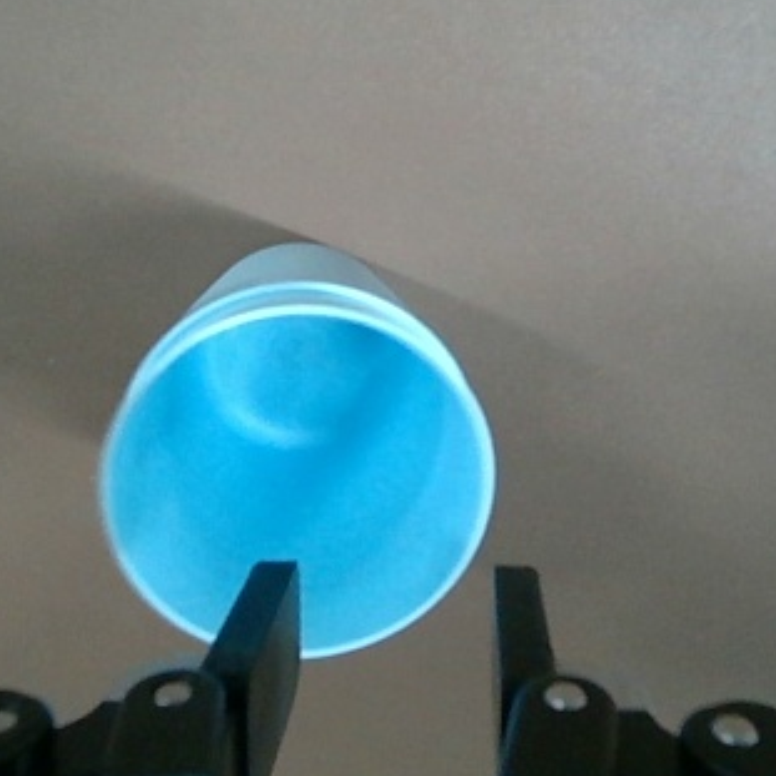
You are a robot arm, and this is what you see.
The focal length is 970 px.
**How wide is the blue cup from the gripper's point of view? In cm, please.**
7.9 cm.

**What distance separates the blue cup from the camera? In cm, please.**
28.4 cm.

